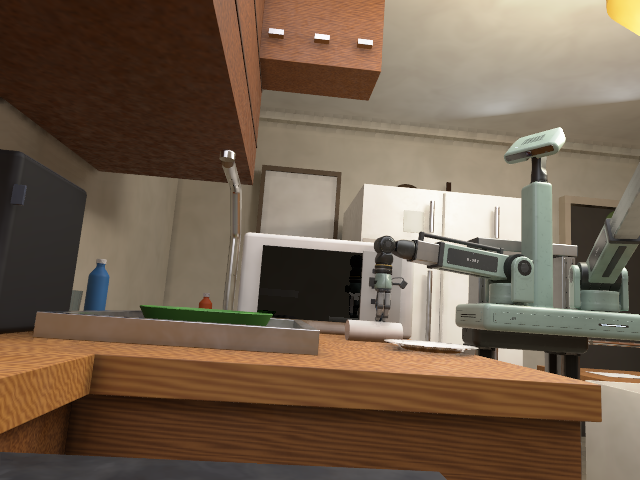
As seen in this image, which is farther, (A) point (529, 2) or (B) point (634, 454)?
(A) point (529, 2)

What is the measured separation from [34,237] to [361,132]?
13.597 feet

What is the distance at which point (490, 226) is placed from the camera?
333.7 cm

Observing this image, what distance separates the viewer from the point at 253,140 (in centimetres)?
247.2

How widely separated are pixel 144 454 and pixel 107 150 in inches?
73.33

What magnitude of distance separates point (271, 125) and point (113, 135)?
9.326 ft

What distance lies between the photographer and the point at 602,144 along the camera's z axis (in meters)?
4.910

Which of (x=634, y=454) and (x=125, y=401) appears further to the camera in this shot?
(x=634, y=454)

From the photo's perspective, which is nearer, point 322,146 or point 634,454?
point 634,454

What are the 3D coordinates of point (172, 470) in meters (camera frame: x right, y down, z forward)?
(-0.118, 0.184, 0.364)

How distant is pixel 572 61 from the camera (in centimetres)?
342.5

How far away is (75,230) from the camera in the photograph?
114.5 centimetres

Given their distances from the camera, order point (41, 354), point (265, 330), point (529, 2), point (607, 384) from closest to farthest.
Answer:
point (41, 354) < point (265, 330) < point (607, 384) < point (529, 2)

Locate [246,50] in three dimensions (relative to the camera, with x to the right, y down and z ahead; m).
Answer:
(-0.293, -0.754, 1.814)

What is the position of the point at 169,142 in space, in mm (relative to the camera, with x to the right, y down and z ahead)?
(-679, -440, 2056)

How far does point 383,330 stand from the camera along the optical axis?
1485 mm

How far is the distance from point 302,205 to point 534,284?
2.979 metres

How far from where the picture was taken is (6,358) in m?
0.588

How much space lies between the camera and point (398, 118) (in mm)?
4626

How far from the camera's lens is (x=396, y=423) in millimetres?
761

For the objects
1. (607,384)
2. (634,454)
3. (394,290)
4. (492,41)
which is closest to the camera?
(394,290)

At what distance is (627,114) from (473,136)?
1.360 m

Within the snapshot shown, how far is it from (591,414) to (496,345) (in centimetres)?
102.6
